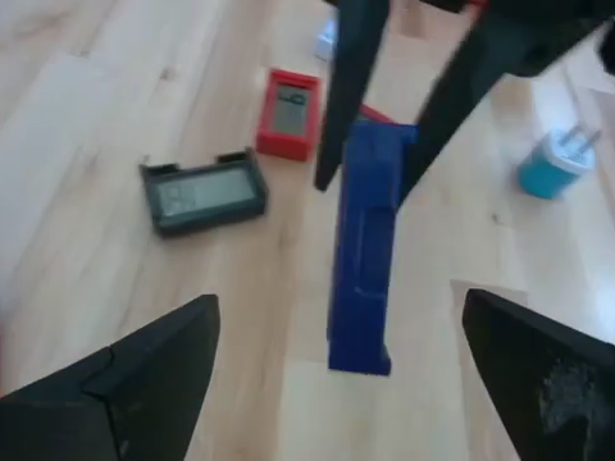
Find the depth of the point at (447, 436). Reply in plain English. -> The point at (447, 436) sits 188 mm from the camera.
How far is the point at (447, 436) located from the point at (244, 370)? Reply in plain English. -> The segment joining the point at (447, 436) and the point at (244, 370) has a length of 98 mm.
Guess how far the point at (31, 288) is from the lens. Reply in plain English. -> The point at (31, 288) lies at roughly 189 mm from the camera.
What is the depth value of the point at (382, 398)? Reply in plain English. -> The estimated depth of the point at (382, 398) from the camera is 191 mm.
Which is further off, the point at (279, 323) or the point at (201, 159)? Reply in plain English. -> Of the two, the point at (279, 323) and the point at (201, 159), the farther is the point at (201, 159).
